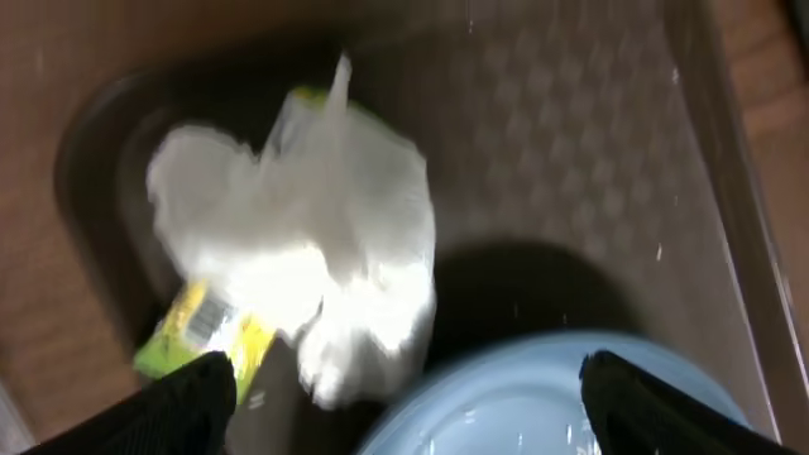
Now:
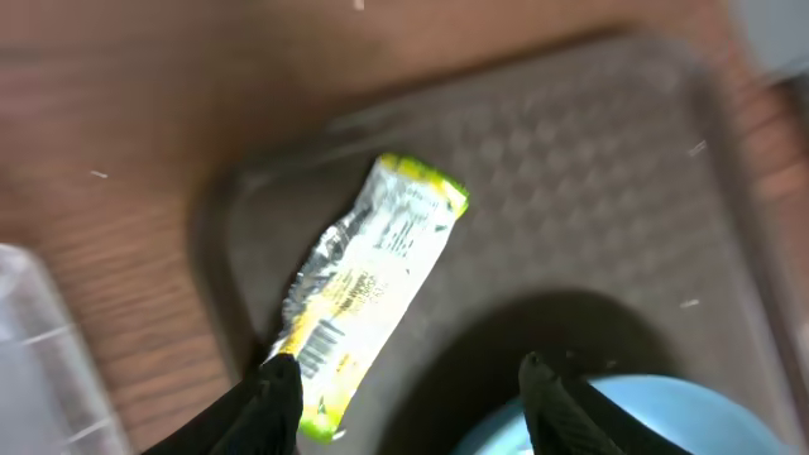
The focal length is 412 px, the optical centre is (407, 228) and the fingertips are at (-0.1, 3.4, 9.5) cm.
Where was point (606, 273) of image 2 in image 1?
[563, 222]
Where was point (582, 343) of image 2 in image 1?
[532, 298]
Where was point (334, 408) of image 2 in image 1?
[243, 367]
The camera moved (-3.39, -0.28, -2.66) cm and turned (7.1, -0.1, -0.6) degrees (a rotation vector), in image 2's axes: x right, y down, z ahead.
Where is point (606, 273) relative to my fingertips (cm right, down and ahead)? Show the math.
Same point in image 1: (563, 222)
Lens distortion: small
Without the rotation = (563, 222) rotated by (-7.1, 0.1, 0.6) degrees = (565, 275)
Disparity in x = 565 − 606 = -41 px
Pixels from centre = 565 − 407 = 158 px
Depth = (focal length × move right − pixels from centre × move ahead) / disparity = (412 × (-3.39) − 158 × (-2.66)) / (-41) = (-1396.68 − (-420.28)) / (-41) = -976.4 / (-41) = 23.8 cm
Right of the camera = (x − centre x) × depth / focal length = (606 − 407) × 23.8 / 412 = 11.5 cm
Down from the camera = (y − centre y) × depth / focal length = (273 − 228) × 23.8 / 412 = 2.6 cm
Offset = (right, down, depth) − fingertips = (11.5, 2.6, 23.8) − (-0.1, 3.4, 9.5) = (11.6, -0.8, 14.3) cm
Would closing now pinch that exact spot? no
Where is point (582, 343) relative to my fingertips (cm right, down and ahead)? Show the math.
Same point in image 1: (532, 298)
Lens distortion: small
Without the rotation = (532, 298) rotated by (-7.1, 0.1, 0.6) degrees = (535, 353)
Disparity in x = 535 − 582 = -47 px
Pixels from centre = 535 − 407 = 128 px
Depth = (focal length × move right − pixels from centre × move ahead) / disparity = (412 × (-3.39) − 128 × (-2.66)) / (-47) = (-1396.68 − (-340.48)) / (-47) = -1056.2 / (-47) = 22.5 cm
Right of the camera = (x − centre x) × depth / focal length = (582 − 407) × 22.5 / 412 = 9.6 cm
Down from the camera = (y − centre y) × depth / focal length = (343 − 228) × 22.5 / 412 = 6.3 cm
Offset = (right, down, depth) − fingertips = (9.6, 6.3, 22.5) − (-0.1, 3.4, 9.5) = (9.7, 2.9, 13.0) cm
Would closing now pinch that exact spot? no
